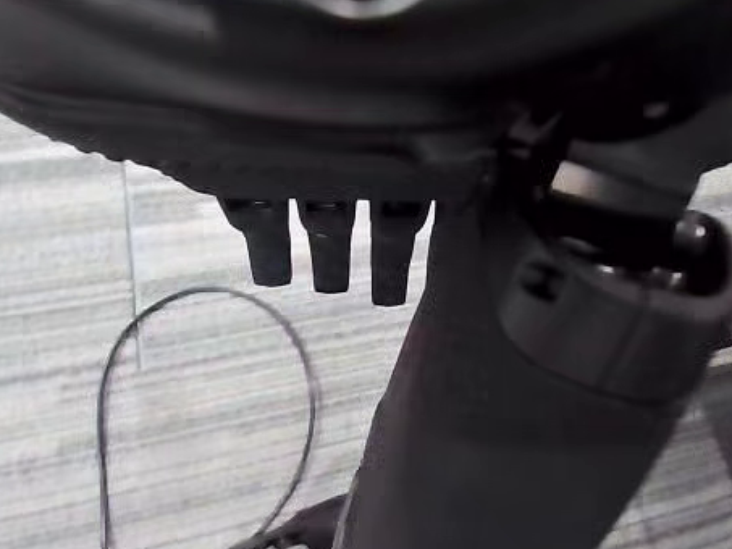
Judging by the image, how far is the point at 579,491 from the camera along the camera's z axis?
0.263ft

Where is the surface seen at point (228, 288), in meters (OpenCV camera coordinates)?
(-0.182, 0.019, 0.642)

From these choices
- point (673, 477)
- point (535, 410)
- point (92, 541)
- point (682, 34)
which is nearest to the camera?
point (682, 34)

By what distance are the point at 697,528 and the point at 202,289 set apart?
71.0cm

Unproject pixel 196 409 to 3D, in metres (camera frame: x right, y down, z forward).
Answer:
(-0.206, 0.163, 0.581)

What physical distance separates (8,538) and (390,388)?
2.031 feet

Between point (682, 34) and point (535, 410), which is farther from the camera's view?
point (535, 410)

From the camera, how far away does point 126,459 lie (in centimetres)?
55.4

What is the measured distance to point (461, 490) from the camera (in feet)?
0.28

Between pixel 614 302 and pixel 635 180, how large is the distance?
0.054 feet

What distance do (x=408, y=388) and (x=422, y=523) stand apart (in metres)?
0.03

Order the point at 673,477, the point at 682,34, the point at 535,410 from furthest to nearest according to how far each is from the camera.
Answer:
the point at 673,477 → the point at 535,410 → the point at 682,34

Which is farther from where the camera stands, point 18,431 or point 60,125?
point 18,431

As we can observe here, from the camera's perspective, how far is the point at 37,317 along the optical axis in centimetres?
60.7

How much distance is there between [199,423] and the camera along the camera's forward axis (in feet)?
1.89

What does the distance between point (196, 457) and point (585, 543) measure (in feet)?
1.81

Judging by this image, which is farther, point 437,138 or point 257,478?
point 257,478

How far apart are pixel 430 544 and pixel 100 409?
1.920ft

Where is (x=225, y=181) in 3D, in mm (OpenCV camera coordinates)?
(-21, -14, 74)

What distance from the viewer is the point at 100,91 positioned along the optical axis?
0.06 meters

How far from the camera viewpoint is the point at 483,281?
7.4 cm

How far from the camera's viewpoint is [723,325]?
0.06 meters

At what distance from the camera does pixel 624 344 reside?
62mm
